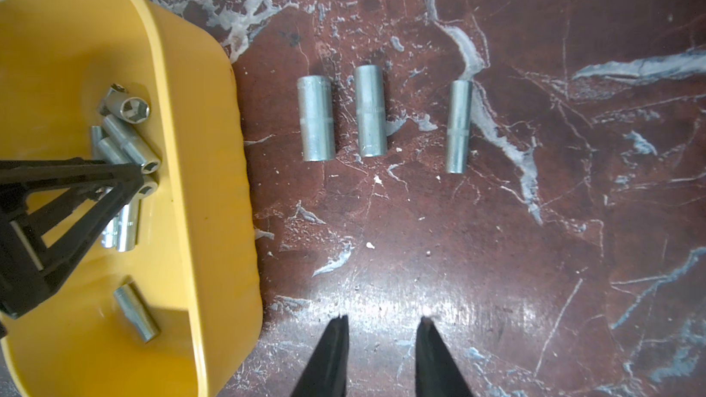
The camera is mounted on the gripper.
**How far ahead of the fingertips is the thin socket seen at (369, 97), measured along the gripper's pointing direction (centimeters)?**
Still 10.1 cm.

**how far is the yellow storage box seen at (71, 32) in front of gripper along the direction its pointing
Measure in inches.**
Roughly 5.7 in.

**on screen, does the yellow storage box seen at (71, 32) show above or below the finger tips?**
In the photo, the yellow storage box seen at (71, 32) is above the finger tips.

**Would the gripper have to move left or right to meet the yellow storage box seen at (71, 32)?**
Left, no doubt.

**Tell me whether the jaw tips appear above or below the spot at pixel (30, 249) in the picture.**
In the picture, the jaw tips are below the spot at pixel (30, 249).

